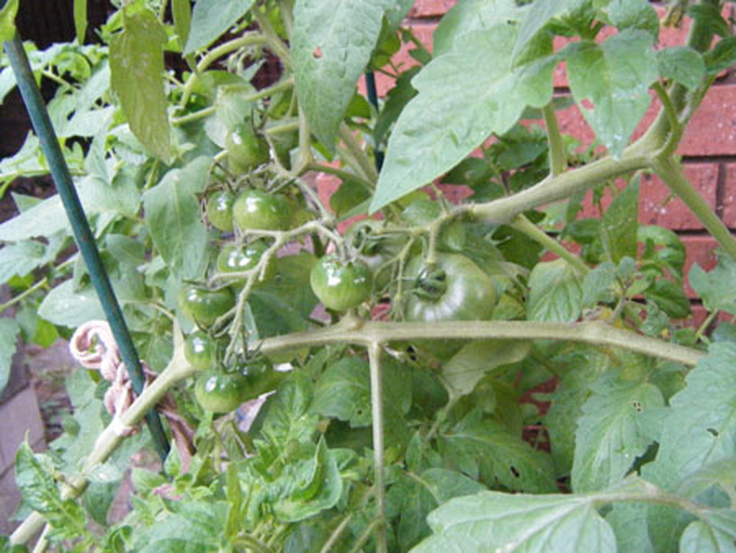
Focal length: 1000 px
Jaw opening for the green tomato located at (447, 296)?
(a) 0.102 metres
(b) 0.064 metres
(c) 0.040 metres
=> (b) 0.064 metres
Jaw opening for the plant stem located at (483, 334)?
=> 0.010 metres
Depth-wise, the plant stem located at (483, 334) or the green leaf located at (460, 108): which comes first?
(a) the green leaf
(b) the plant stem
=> (a) the green leaf
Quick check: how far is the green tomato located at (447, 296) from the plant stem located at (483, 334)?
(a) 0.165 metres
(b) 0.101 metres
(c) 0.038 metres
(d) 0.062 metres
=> (c) 0.038 metres
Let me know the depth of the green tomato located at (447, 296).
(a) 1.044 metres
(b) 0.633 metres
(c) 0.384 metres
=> (b) 0.633 metres
